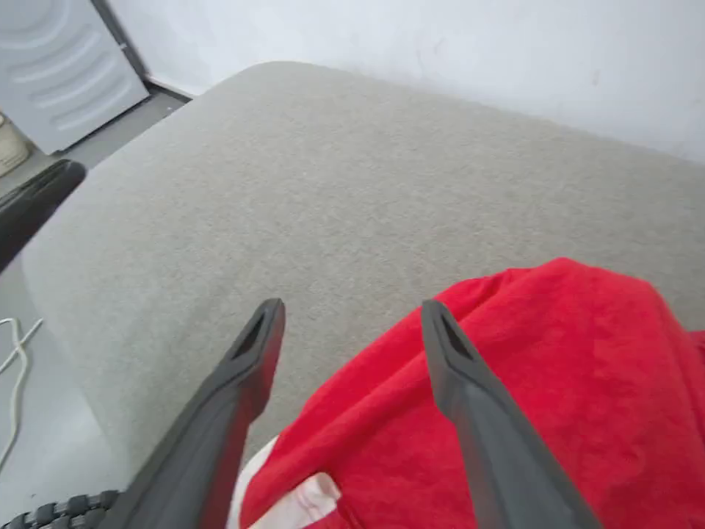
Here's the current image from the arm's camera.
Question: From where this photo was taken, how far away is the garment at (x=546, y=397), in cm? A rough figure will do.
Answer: about 17 centimetres

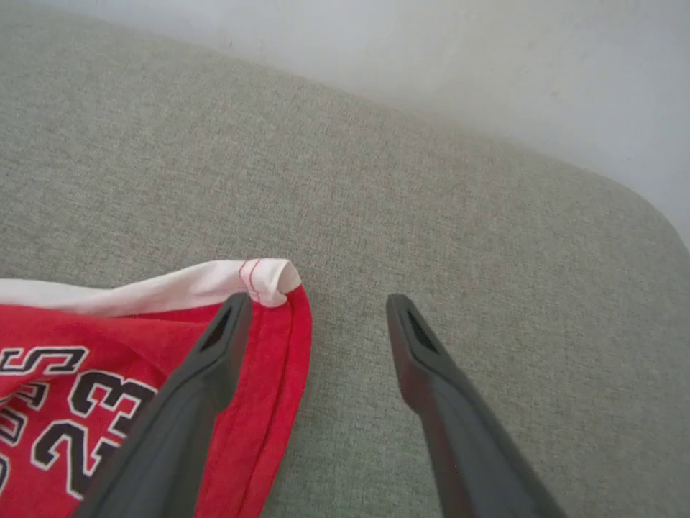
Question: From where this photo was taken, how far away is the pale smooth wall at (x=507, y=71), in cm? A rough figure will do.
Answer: about 34 centimetres

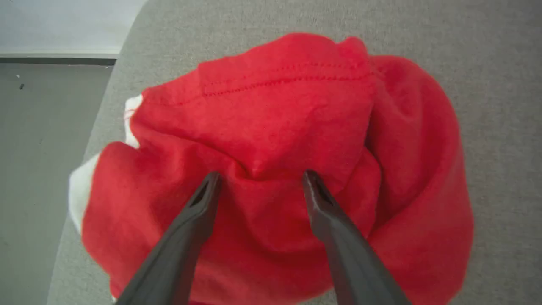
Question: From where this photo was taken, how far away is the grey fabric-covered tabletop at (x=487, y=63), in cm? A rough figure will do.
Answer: about 15 centimetres

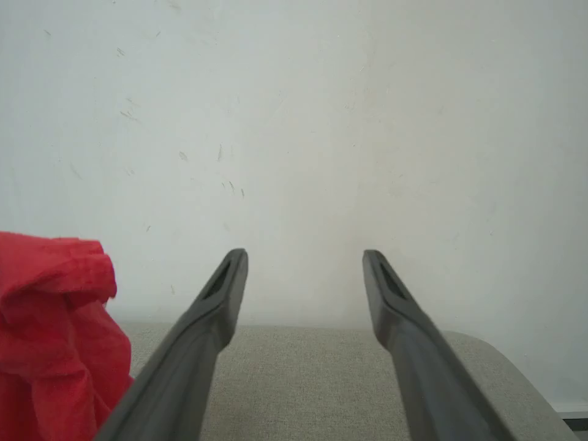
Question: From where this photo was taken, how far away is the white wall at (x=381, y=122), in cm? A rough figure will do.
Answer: about 48 centimetres

